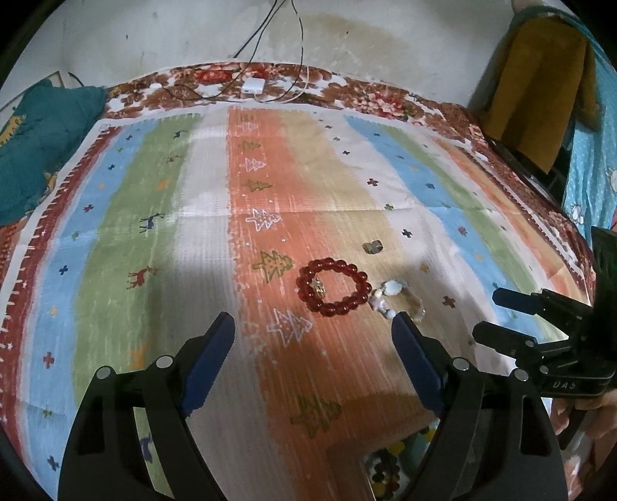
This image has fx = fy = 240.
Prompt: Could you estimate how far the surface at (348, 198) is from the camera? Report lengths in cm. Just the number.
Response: 34.1

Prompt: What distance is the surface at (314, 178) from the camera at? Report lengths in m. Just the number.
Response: 0.357

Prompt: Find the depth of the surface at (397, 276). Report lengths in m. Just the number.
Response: 0.266

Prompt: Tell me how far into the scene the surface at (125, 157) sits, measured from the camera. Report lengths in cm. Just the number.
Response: 31.4

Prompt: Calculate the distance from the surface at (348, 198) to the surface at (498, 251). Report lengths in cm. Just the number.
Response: 31.6

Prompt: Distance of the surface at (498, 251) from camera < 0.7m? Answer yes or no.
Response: yes

